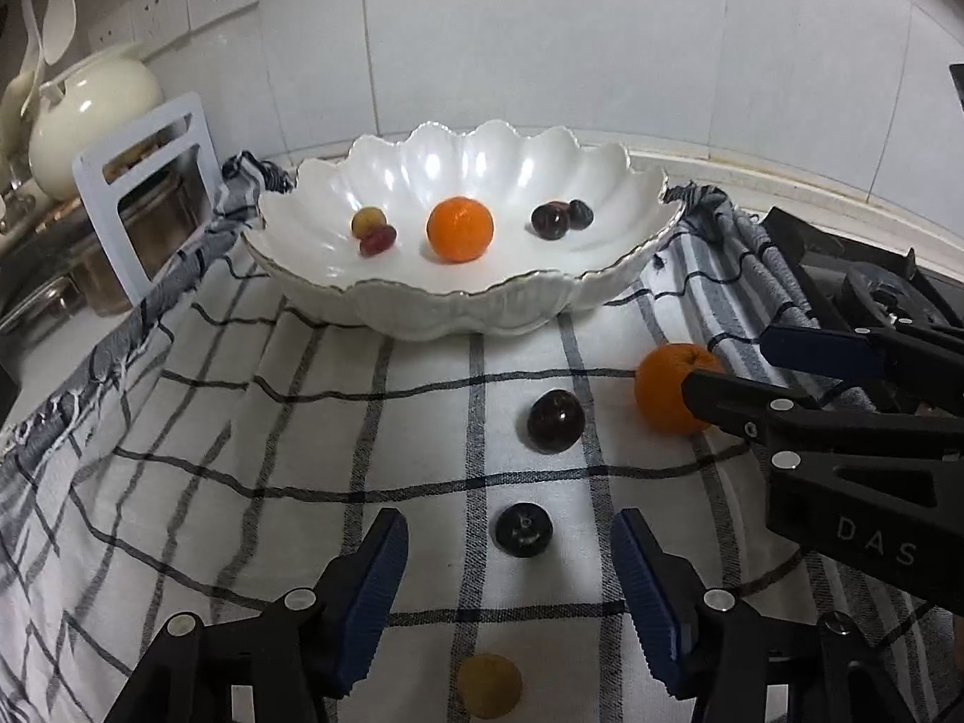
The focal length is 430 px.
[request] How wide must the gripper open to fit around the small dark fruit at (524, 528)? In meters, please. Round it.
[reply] 0.02
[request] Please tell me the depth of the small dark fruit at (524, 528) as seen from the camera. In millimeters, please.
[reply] 160
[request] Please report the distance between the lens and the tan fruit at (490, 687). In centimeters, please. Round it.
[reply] 12
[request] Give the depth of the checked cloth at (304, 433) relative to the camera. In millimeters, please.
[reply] 201
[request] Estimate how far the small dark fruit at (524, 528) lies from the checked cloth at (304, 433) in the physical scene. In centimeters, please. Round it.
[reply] 12
